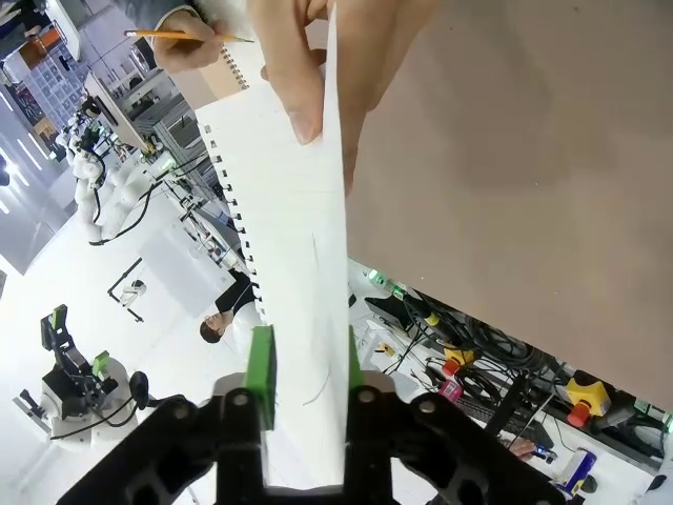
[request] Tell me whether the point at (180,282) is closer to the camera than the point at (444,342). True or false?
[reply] false
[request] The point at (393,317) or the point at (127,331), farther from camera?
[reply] the point at (127,331)
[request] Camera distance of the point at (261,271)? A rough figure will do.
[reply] 21 cm
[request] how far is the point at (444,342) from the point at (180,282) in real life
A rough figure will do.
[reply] 214 cm
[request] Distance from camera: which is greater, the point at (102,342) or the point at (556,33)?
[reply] the point at (102,342)
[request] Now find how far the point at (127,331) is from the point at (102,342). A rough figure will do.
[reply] 28 cm
